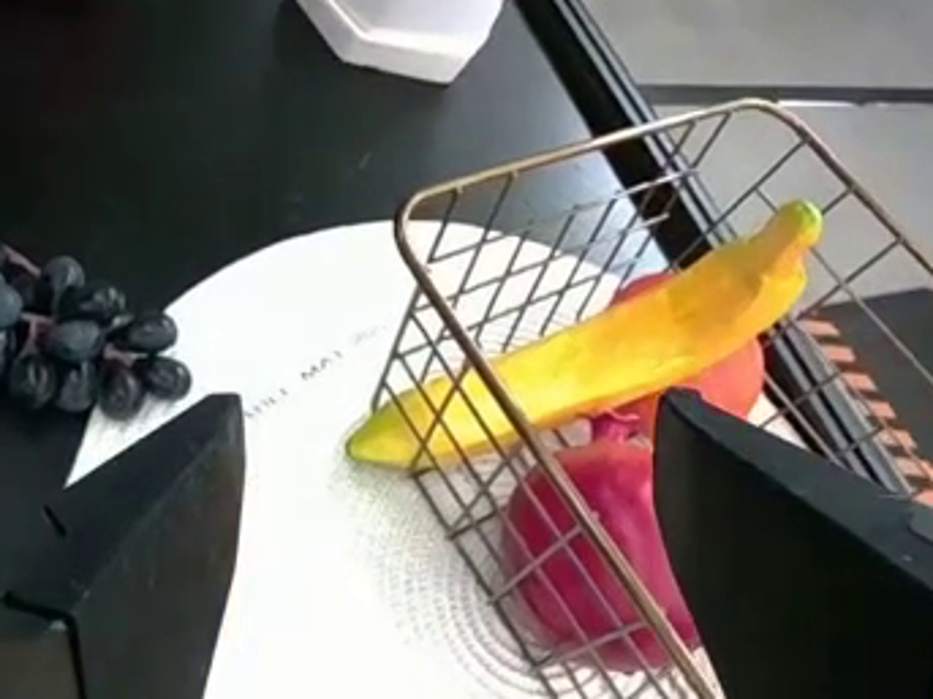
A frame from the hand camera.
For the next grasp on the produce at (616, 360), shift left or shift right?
Right

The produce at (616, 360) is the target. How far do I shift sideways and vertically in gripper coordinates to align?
0.076 m right, 0.087 m down

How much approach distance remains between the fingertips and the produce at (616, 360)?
0.207 m

